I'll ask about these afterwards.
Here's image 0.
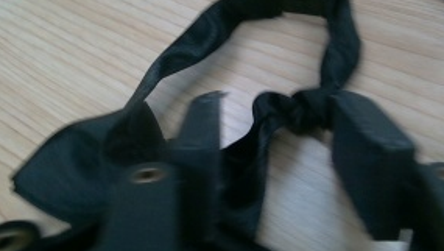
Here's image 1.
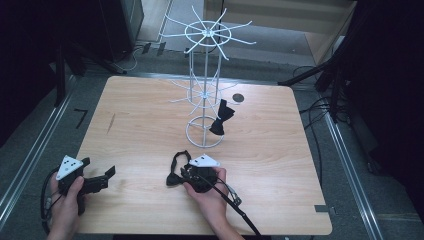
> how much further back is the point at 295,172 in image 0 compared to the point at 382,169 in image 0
approximately 40 mm
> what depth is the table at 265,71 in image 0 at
approximately 127 mm
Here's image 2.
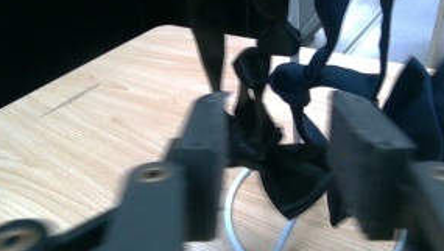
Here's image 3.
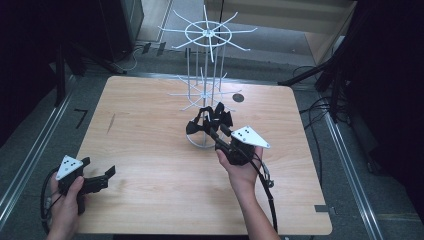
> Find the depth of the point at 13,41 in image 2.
approximately 988 mm
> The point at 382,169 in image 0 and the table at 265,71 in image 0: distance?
approximately 69 mm
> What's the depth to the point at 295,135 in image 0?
approximately 99 mm
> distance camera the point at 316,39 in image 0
approximately 126 mm
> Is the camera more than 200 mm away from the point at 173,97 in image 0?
no
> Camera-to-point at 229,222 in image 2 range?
approximately 260 mm
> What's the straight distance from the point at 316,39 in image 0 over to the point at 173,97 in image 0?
approximately 59 mm
